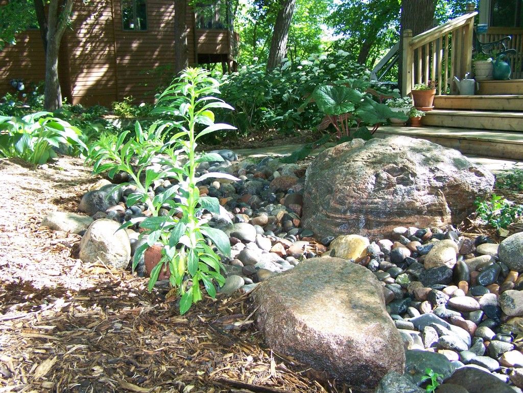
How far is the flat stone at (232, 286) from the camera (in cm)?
261.5
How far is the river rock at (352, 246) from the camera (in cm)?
334.6
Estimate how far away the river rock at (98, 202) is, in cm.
407.0
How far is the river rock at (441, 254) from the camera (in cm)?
309.0
